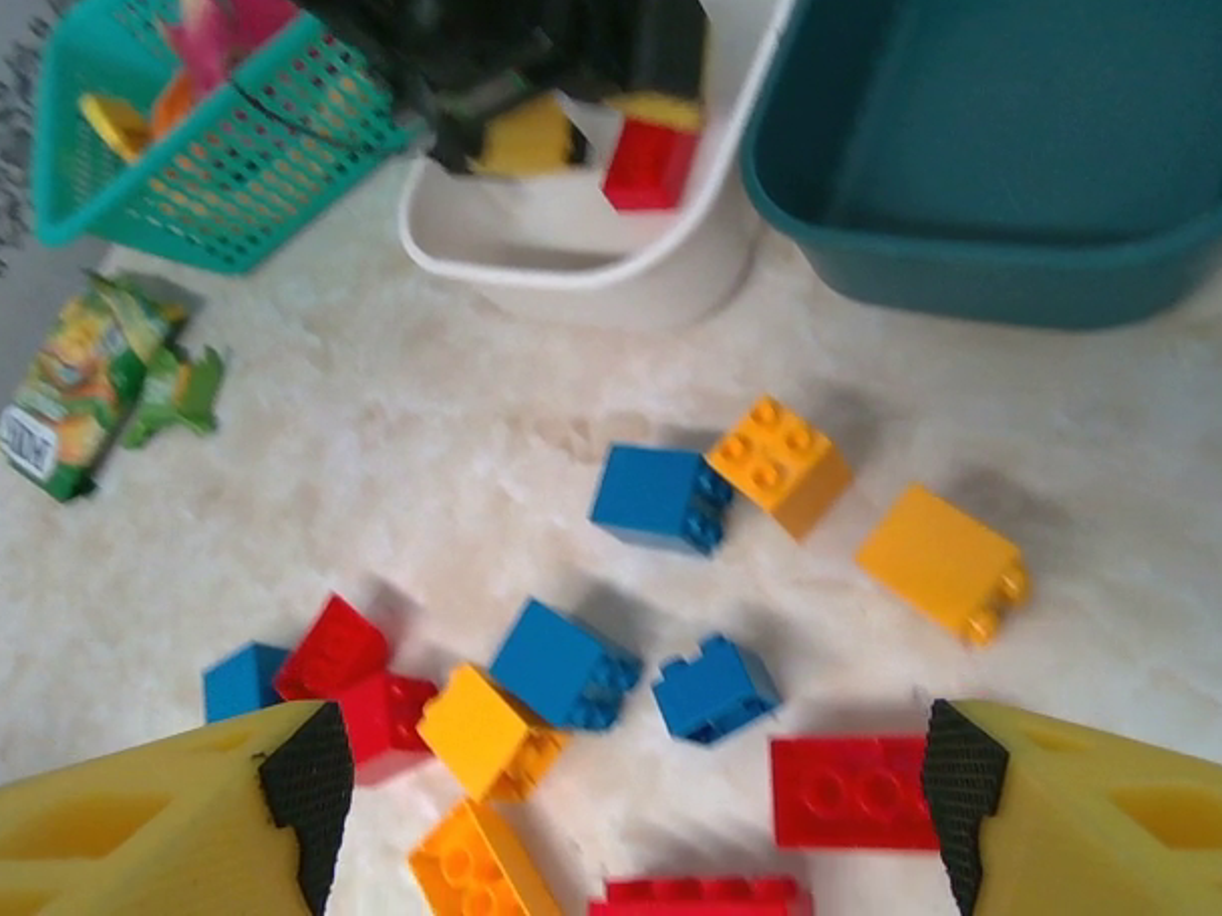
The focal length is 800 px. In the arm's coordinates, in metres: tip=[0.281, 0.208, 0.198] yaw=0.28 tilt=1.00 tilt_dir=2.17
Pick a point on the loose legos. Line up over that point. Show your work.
Loose legos: pixel (657, 498)
Where the gripper would land: (892, 799)
Gap right in the image ~ -0.066 m
Gap up in the image ~ 0.101 m
Image right, in the arm's axes = (cos(yaw), sin(yaw)) = (cos(0.28), sin(0.28)) = (0.961, 0.276)
Image up, in the arm's axes = (-sin(yaw), cos(yaw)) = (-0.276, 0.961)
Move = gap right * image right + gap up * image up = -0.066 * (0.961, 0.276) + 0.101 * (-0.276, 0.961) = (-0.091, 0.079) m
Target = tip + move = (0.281, 0.208) + (-0.091, 0.079) = (0.190, 0.287) m
Length of the move = sqrt((-0.091)**2 + 0.079**2) = 0.121 m
Lined up before moving (within 0.02 m)? 0.121 >= 0.02, so no
